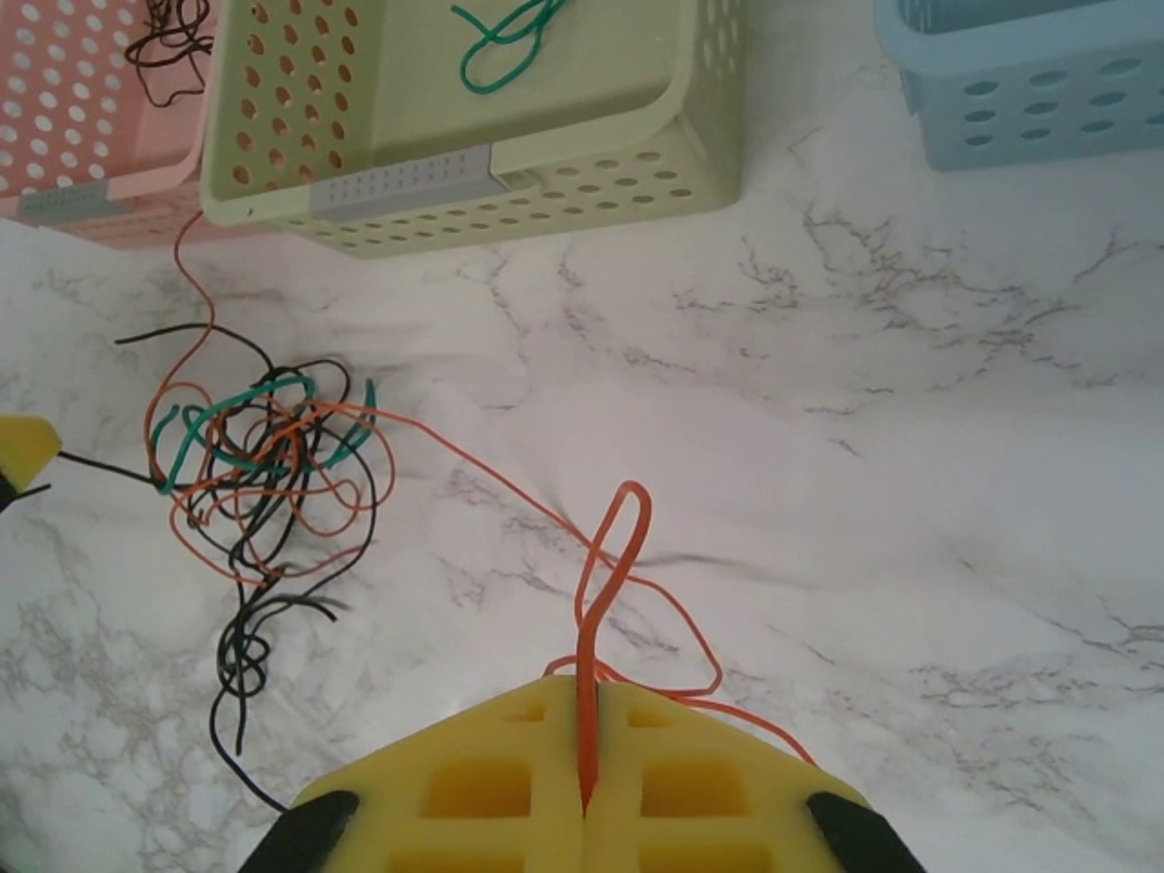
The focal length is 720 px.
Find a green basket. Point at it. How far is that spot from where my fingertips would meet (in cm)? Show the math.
Where the fingertips would meet: pixel (585, 714), depth ~ 9.3 cm
Green basket: pixel (350, 140), depth ~ 35.2 cm
Forward = object depth - fingertip depth = 35.2 - 9.3 = 25.9 cm
Right of the fingertips ~ -11.5 cm
Down from the fingertips ~ -18.4 cm
Straight-line distance = sqrt(forward**2 + right**2 + down**2) = sqrt(25.9**2 + (-11.5)**2 + (-18.4)**2) = 33.8 cm
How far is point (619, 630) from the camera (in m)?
0.272
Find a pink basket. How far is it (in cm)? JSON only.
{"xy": [99, 164], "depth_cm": 44.9}
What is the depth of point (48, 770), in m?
0.431
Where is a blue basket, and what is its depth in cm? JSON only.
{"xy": [1012, 80], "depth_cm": 17.7}
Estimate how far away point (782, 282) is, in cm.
26.0
